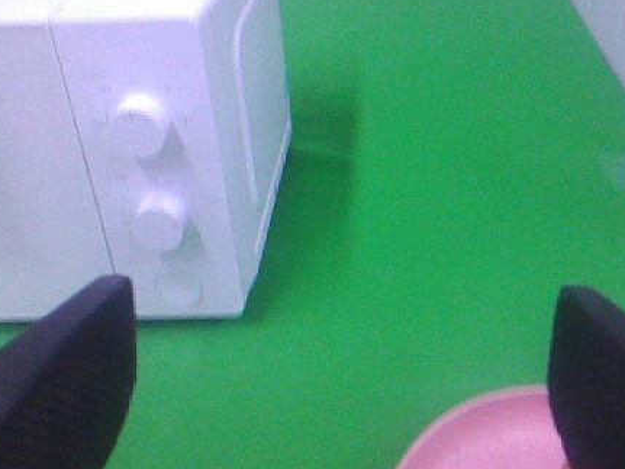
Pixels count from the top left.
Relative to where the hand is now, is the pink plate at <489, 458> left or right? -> Right
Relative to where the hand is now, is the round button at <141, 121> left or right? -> Left
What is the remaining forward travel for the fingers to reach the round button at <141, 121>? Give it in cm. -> 33.4 centimetres
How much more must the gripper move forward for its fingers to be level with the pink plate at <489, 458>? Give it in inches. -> 9.8 inches
